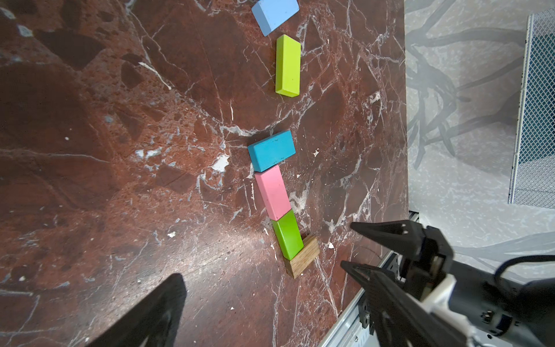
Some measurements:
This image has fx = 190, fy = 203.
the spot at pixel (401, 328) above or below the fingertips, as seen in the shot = below
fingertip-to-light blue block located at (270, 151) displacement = left by 0.3in, up by 0.2in, forward by 6.1in
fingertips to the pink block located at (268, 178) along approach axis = 5.5in
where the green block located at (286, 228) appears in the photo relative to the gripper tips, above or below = above
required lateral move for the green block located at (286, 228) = right
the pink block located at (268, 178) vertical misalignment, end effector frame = down by 0.9in
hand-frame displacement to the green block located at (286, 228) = right by 0.5in, down by 3.4in, forward by 5.2in
